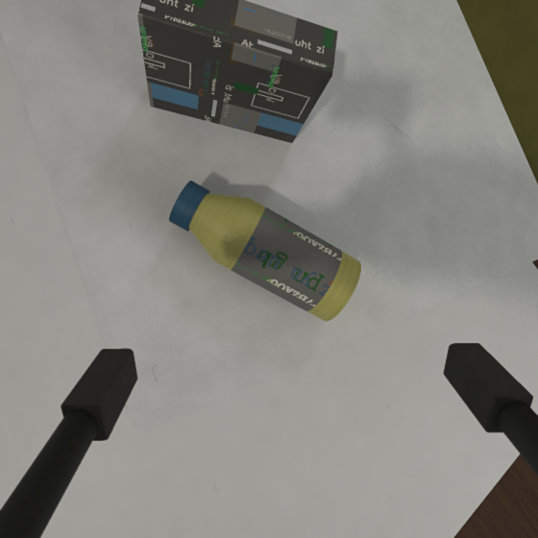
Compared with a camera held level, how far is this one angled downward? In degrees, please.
74
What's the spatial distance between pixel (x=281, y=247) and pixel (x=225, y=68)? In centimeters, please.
11.1
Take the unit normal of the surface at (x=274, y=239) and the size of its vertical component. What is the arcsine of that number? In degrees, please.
89
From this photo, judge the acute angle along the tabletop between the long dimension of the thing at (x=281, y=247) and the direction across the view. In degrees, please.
27
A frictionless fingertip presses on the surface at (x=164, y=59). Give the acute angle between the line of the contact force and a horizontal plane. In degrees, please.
0
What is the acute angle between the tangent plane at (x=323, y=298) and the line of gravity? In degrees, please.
49
